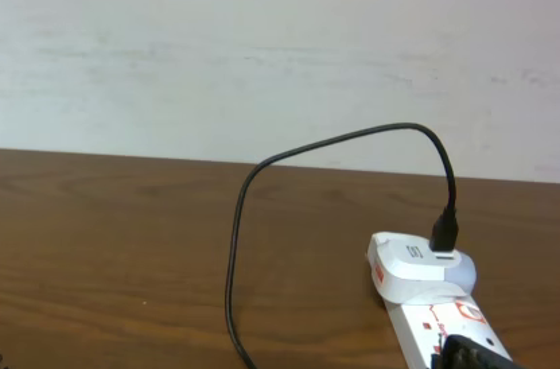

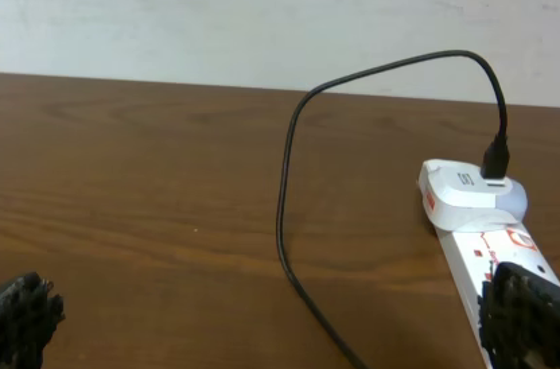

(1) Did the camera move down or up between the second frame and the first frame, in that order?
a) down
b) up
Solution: b
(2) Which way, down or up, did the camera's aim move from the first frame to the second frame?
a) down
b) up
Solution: a
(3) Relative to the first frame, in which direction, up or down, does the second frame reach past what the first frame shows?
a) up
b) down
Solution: b
